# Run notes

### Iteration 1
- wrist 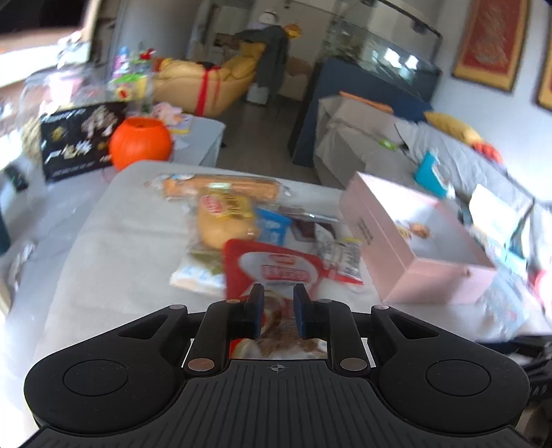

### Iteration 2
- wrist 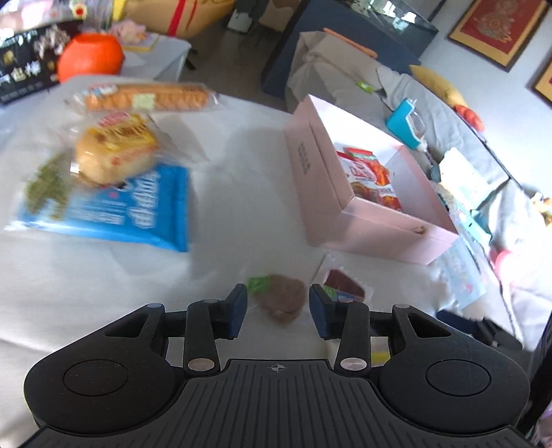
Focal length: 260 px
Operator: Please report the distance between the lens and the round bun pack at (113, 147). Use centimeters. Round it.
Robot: Approx. 14 centimeters
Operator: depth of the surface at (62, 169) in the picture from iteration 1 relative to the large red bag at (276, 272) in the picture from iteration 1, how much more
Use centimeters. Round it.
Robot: Approx. 24 centimeters
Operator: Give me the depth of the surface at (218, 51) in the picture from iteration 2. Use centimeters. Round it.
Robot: Approx. 203 centimeters
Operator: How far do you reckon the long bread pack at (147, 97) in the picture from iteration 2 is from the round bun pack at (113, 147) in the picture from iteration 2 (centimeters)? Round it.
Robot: Approx. 13 centimeters
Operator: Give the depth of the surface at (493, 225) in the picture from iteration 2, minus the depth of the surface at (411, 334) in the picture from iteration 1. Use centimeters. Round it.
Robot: 70 centimeters
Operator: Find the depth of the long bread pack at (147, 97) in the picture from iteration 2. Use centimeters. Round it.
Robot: Approx. 23 centimeters
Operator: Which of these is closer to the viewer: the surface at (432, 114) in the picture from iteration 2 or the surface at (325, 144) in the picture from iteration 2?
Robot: The surface at (325, 144) in the picture from iteration 2
